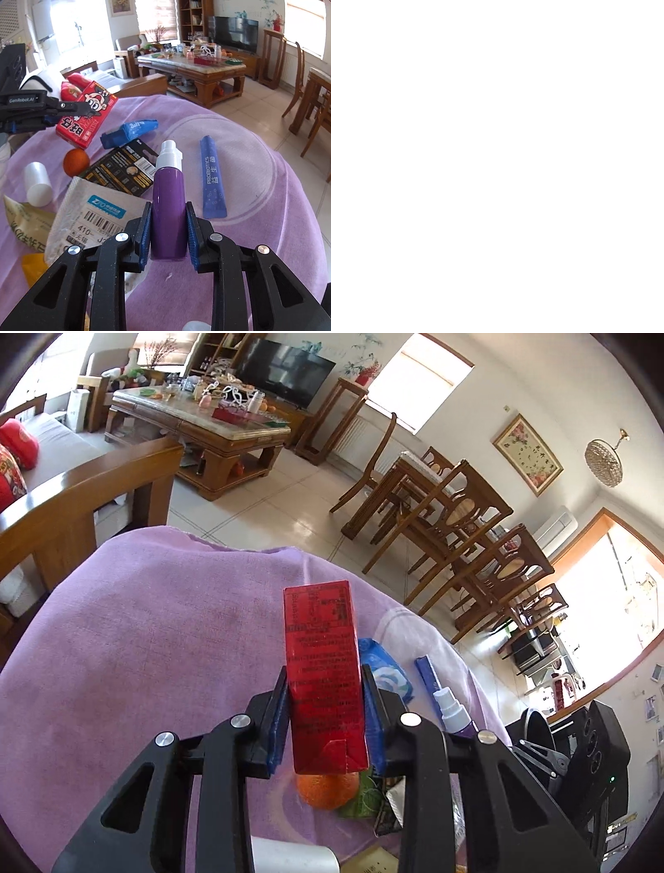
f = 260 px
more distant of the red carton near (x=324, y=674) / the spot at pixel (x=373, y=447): spot at pixel (x=373, y=447)
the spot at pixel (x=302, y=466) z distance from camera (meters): 2.38
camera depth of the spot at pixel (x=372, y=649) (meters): 0.21
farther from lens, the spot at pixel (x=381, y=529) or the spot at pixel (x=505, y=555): spot at pixel (x=381, y=529)
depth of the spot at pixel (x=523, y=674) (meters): 2.55
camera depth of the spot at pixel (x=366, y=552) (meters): 1.93
